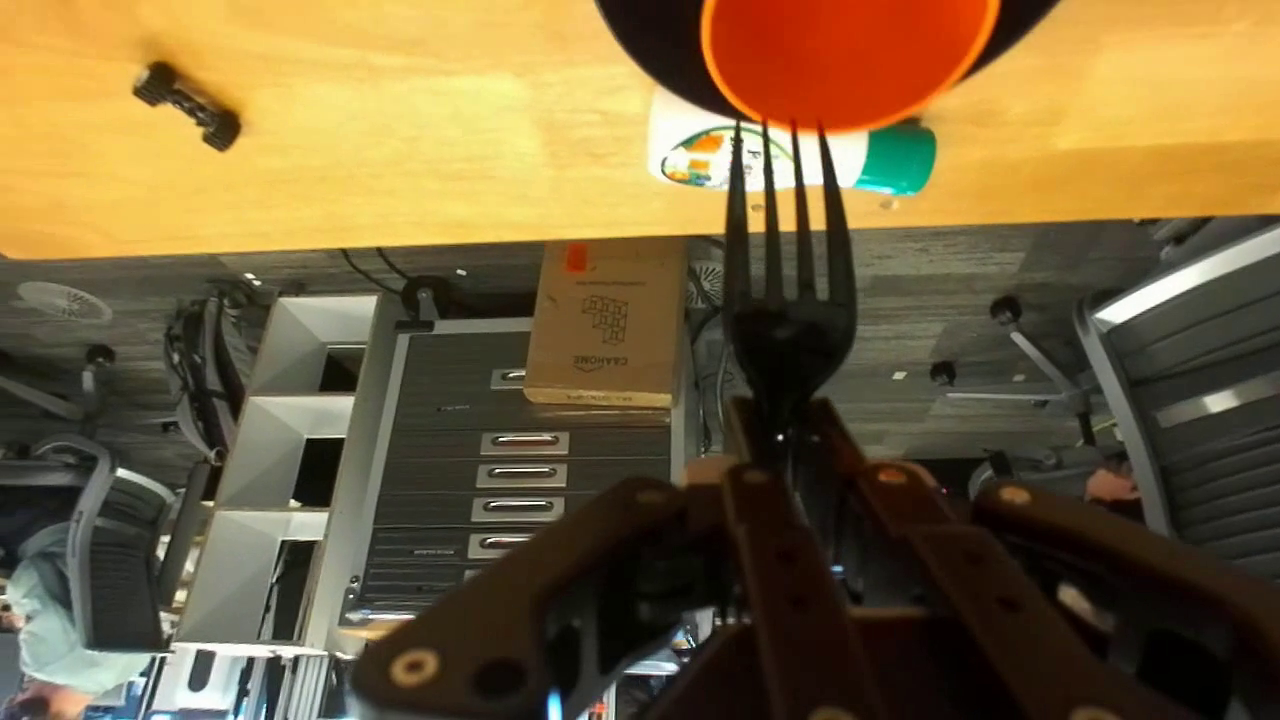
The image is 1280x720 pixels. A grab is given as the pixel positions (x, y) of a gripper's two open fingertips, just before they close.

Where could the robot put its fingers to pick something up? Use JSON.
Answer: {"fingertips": [[104, 45], [261, 153]]}

